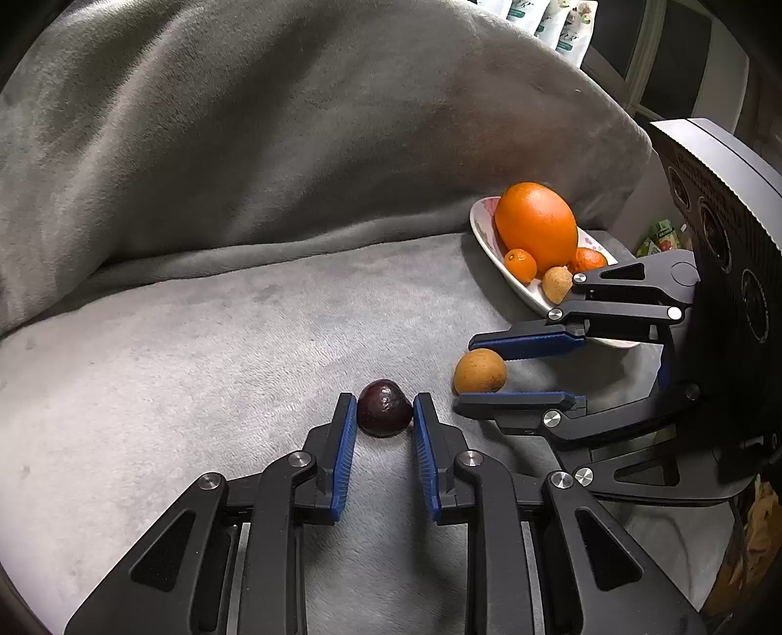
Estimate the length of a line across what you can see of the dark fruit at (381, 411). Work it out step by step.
Real size ≈ 2.4 cm
Endpoints: (365, 387), (397, 433)
Size in pixels = √((397 - 365)² + (433 - 387)²) = 56 px
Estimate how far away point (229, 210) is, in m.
0.16
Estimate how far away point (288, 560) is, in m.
0.04
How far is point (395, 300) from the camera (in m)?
0.17
